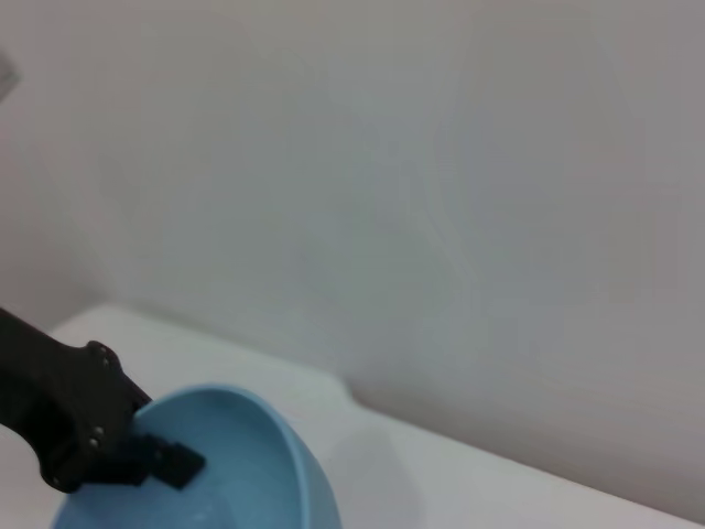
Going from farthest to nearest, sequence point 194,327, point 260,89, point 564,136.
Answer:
point 194,327, point 260,89, point 564,136

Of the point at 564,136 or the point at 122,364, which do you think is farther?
the point at 122,364

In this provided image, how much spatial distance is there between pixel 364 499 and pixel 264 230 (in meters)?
0.22

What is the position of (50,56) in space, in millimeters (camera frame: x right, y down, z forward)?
(-269, -182, 585)

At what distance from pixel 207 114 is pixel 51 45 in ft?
0.58

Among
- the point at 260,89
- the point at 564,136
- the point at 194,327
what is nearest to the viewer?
the point at 564,136

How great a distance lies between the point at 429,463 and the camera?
476 mm

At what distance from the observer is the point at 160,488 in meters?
0.35

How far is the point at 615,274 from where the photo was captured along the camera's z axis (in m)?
0.36

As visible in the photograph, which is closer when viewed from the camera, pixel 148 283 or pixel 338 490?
pixel 338 490

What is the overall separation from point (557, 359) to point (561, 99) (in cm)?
17.0

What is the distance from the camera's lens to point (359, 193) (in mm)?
457

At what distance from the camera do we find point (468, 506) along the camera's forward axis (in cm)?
43.4

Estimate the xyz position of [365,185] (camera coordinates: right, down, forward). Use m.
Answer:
(0.003, -0.054, 0.449)

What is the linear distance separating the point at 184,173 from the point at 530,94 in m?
0.33

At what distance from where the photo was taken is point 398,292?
483 millimetres

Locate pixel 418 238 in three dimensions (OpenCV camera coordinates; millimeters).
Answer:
(39, -18, 446)

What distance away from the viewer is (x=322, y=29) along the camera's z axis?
1.318ft

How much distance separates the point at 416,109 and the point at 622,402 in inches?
8.51

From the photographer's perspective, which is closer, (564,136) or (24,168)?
(564,136)

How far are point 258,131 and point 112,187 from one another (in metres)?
0.22

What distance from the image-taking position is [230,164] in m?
0.53

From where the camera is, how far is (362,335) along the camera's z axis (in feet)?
1.75
